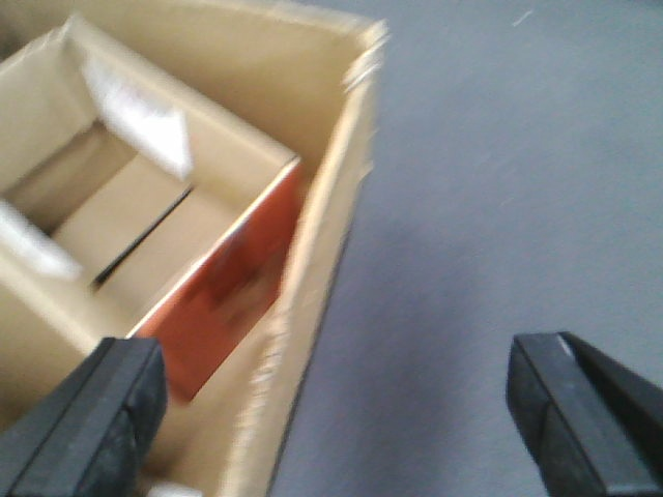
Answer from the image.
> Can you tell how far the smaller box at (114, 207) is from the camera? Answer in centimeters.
About 46.9 cm
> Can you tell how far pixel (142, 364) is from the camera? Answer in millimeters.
About 94 mm
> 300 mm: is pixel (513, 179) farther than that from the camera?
Yes
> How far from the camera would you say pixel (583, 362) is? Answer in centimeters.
About 9.2 cm
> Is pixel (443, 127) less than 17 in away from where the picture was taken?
No
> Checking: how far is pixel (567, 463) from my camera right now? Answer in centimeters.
About 7.9 cm
